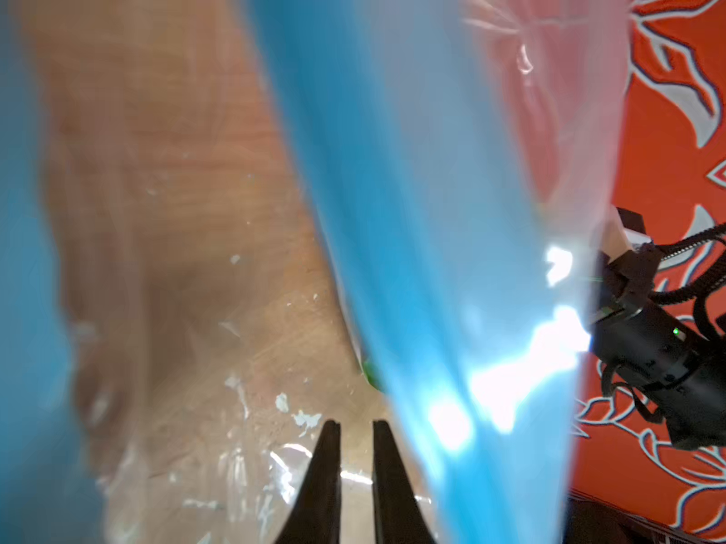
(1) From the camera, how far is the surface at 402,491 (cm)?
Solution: roughly 6.9cm
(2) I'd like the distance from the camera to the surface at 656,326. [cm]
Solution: roughly 22.2cm
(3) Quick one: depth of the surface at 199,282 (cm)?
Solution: roughly 11.4cm
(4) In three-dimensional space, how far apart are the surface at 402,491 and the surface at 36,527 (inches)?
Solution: roughly 3.9in
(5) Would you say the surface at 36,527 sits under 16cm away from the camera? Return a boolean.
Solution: true
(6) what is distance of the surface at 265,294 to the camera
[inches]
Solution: roughly 5.4in
